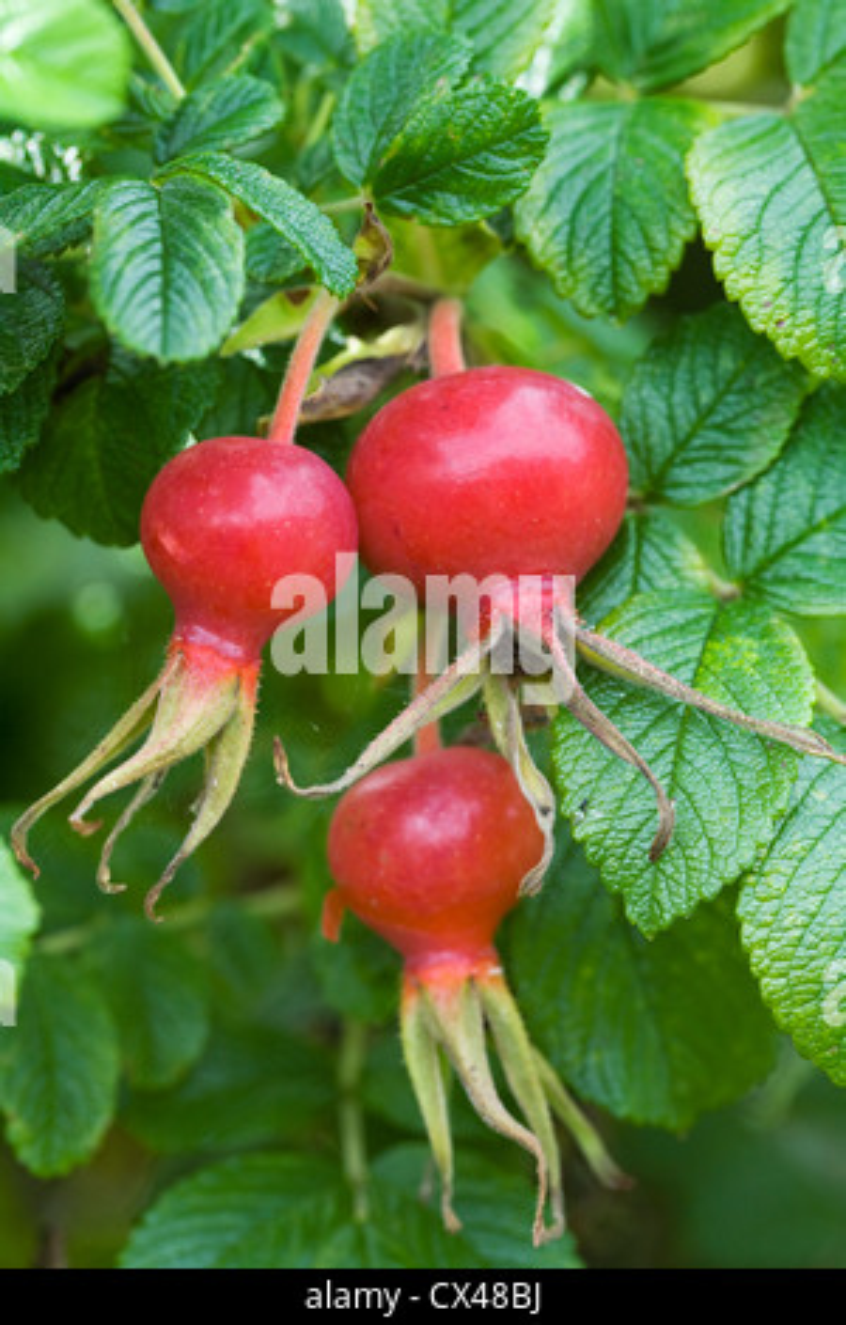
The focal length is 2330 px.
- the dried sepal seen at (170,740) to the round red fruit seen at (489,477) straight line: 4 cm
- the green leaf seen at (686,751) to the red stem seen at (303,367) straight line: 5 cm
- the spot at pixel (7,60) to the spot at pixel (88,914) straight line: 13 cm
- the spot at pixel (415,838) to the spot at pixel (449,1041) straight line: 2 cm
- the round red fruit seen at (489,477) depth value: 21 cm
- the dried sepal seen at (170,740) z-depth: 20 cm
